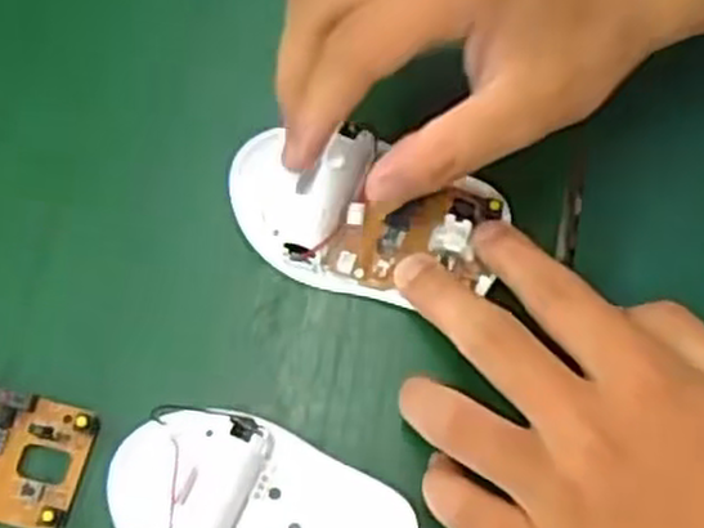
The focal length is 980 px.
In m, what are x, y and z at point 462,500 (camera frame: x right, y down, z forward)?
(0.033, 0.070, 0.290)

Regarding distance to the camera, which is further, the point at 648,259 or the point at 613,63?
the point at 648,259

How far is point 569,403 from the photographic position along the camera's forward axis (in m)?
0.283

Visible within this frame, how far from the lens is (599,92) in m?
0.307

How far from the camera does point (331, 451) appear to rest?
32.3 centimetres

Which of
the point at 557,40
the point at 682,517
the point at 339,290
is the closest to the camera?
the point at 682,517

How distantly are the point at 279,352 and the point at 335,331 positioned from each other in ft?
0.066

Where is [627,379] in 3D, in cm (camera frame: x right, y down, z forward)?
(8.0, 3.3, 28.2)

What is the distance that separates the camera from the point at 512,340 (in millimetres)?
296

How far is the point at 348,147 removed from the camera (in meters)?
0.340

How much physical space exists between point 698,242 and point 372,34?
0.147 meters

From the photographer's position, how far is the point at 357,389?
12.99 inches

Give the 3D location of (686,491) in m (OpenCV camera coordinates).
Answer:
(0.093, 0.063, 0.268)

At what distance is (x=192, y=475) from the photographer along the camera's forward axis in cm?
30.9

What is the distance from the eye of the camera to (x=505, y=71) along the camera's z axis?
0.967ft

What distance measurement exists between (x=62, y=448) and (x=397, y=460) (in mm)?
110

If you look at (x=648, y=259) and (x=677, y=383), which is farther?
(x=648, y=259)

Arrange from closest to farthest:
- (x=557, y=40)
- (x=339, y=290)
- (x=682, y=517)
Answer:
(x=682, y=517), (x=557, y=40), (x=339, y=290)

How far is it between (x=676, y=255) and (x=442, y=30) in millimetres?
128

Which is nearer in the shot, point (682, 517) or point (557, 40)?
point (682, 517)

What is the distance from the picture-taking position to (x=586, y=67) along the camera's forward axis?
301mm

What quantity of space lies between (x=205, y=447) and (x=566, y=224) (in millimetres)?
151
